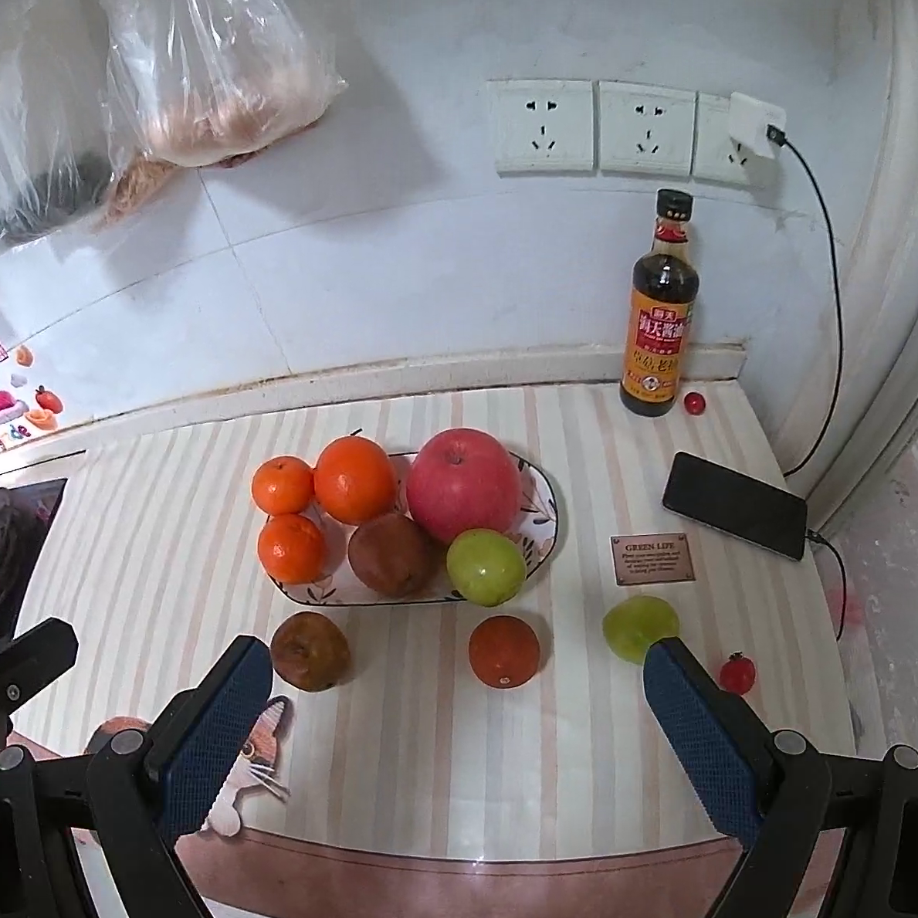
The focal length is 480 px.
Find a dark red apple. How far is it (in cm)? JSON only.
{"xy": [461, 479], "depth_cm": 37.0}
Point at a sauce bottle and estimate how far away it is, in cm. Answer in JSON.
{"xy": [662, 277], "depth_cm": 35.9}
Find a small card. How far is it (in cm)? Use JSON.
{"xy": [645, 560], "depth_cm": 40.2}
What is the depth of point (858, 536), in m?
0.412
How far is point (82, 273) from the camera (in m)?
0.371
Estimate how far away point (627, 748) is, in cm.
31.8
